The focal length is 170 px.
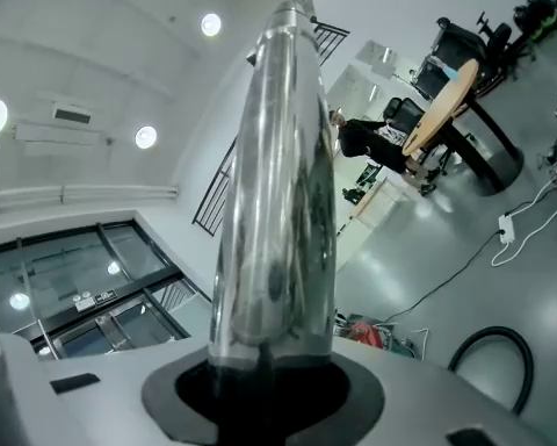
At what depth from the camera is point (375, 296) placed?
1.703 metres

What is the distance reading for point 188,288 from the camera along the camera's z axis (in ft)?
10.746

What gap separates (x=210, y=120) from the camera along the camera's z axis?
4.296 metres

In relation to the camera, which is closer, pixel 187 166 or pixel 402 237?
pixel 402 237

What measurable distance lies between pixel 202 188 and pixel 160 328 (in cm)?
357.1

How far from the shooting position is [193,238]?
4087 millimetres

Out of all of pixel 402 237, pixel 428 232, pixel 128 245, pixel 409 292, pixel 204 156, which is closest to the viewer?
pixel 409 292

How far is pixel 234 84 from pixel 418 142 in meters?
4.756

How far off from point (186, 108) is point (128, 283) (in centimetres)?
471.9

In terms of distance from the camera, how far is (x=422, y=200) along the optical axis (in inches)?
85.84

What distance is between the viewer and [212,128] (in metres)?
4.302

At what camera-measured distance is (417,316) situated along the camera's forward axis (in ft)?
3.258

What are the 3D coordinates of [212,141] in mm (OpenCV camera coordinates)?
(-1702, -2209, 4333)

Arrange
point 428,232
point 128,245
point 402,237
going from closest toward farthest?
point 428,232, point 402,237, point 128,245

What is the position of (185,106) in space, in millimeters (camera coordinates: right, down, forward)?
(-2568, -3396, 4199)

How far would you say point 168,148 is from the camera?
4.469m

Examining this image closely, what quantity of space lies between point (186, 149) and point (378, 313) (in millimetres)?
5615

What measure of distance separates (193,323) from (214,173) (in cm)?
358.3

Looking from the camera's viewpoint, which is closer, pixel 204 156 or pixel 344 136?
pixel 344 136

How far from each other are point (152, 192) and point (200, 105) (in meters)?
2.713

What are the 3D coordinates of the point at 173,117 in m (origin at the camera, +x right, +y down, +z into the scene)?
(-2.947, -3.120, 4.254)

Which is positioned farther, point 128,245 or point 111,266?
point 128,245

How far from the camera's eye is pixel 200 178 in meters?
4.548
